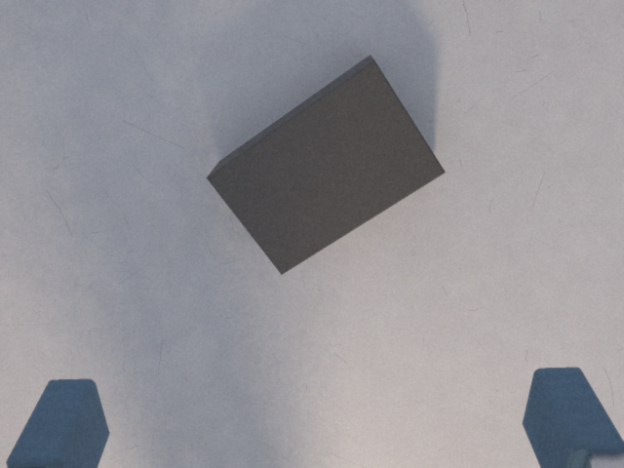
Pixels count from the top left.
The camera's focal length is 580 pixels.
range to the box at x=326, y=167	26.7 cm
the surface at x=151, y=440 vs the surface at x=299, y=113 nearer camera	the surface at x=299, y=113
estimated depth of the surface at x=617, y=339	33.2 cm
